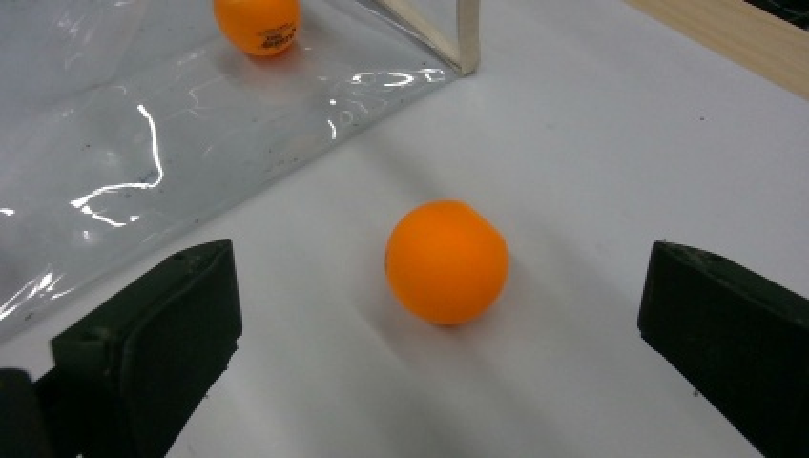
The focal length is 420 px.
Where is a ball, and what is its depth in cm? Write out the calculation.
Position in the image: (445, 260)
Endpoints: (402, 219), (488, 306)
Apparent size = √((488 − 402)² + (306 − 219)²) = 122 px
Actual size ≈ 3.8 cm
Distance from the camera = focal length × actual size ÷ apparent size = 420 × 3.8 ÷ 122 = 13.1 cm
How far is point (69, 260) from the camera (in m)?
0.158
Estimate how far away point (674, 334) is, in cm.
8.1
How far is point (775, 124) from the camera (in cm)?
19.4
